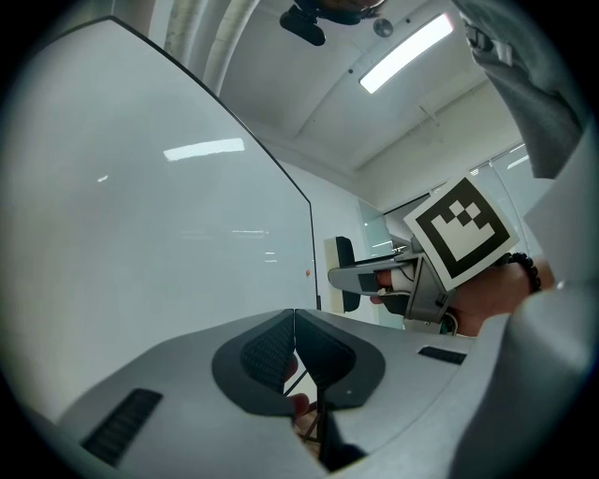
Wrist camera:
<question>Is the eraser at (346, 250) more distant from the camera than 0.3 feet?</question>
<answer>Yes.</answer>
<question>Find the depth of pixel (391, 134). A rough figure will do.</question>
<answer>About 7 feet.</answer>
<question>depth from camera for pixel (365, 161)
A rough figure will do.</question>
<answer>About 9 feet.</answer>
